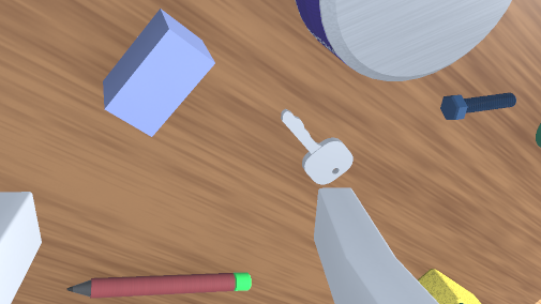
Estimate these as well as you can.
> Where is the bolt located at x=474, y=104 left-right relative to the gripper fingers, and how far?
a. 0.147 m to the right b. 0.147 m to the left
a
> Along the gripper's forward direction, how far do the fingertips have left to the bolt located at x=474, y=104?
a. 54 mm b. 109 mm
b
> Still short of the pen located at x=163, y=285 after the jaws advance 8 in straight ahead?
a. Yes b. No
b
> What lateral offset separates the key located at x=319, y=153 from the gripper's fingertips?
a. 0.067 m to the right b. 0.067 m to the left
a
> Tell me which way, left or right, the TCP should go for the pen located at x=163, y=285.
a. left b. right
a
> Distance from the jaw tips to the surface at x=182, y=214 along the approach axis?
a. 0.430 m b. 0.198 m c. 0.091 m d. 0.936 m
c
